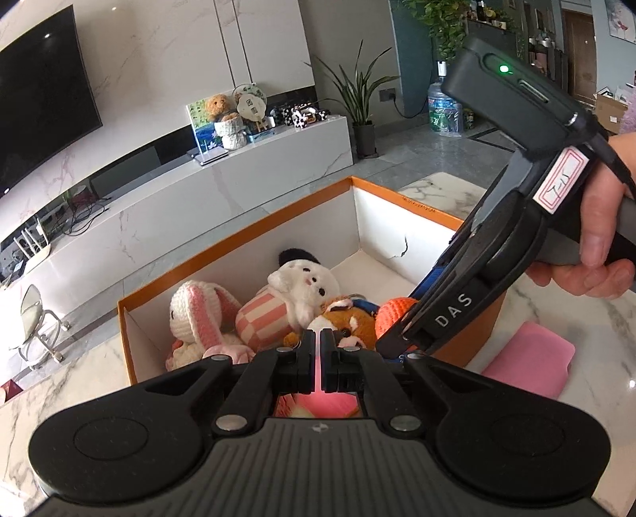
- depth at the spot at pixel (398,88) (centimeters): 188
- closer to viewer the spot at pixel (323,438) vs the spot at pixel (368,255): spot at pixel (323,438)
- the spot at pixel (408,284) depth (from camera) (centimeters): 34
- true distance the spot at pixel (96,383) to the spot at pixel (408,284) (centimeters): 43
